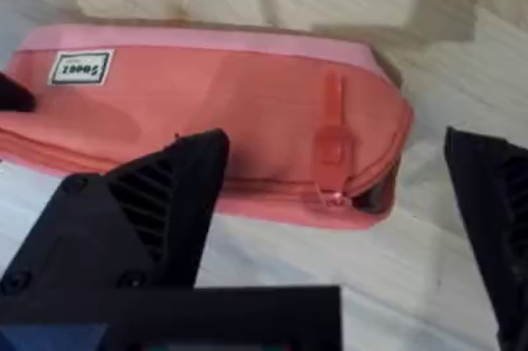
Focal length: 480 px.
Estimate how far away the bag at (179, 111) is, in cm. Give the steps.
Real size ≈ 20.1 cm
Opposite edges: (26, 88), (401, 145)
Size in pixels = √((401 - 26)² + (145 - 88)²) = 379 px
Depth = focal length · real size / size in pixels = 480 · 20.1 / 379 = 25.5 cm
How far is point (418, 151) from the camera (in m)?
0.294
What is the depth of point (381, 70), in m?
0.254
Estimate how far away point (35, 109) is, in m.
0.245
